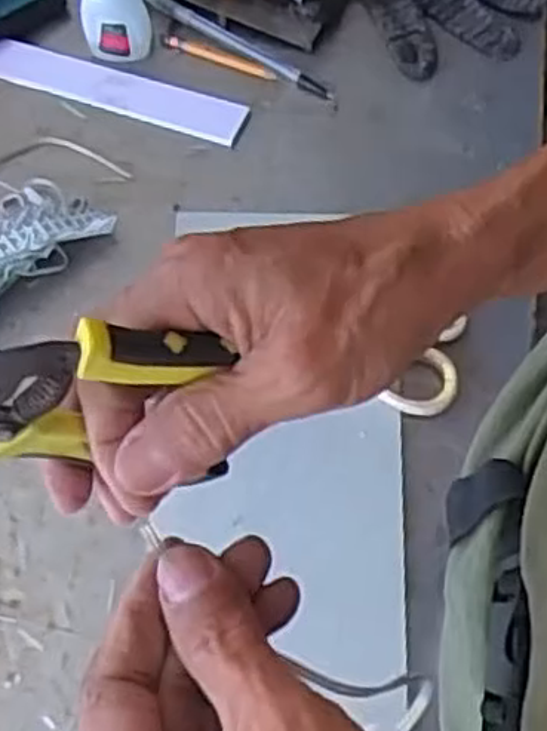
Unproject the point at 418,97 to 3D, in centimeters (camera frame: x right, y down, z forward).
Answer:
(9.7, -18.0, 63.5)

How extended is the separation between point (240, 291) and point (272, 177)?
35.1 centimetres

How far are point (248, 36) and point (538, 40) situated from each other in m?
0.200

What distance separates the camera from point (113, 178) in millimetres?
615

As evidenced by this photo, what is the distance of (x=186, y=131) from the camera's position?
628 millimetres

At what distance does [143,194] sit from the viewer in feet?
2.010

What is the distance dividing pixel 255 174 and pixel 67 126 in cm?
13.1

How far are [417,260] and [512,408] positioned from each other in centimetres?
17.1

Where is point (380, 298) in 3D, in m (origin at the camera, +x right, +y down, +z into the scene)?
(0.031, -0.020, 0.282)

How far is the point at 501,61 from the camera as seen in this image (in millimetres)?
642

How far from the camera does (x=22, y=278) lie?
586mm

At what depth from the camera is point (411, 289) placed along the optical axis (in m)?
0.286

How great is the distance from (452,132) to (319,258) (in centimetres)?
38.0

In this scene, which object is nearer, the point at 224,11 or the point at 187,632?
the point at 187,632

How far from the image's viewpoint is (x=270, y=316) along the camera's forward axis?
282mm

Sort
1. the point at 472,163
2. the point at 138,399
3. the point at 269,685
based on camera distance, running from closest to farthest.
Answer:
the point at 269,685 < the point at 138,399 < the point at 472,163

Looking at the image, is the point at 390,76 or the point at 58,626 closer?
the point at 58,626

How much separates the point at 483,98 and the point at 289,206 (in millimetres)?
155

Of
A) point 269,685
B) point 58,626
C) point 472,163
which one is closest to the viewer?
point 269,685

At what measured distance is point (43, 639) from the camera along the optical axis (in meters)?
0.522

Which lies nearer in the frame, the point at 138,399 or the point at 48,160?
the point at 138,399

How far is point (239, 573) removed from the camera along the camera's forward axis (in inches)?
12.05

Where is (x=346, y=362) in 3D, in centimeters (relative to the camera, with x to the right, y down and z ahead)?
(2.1, -0.1, 27.8)
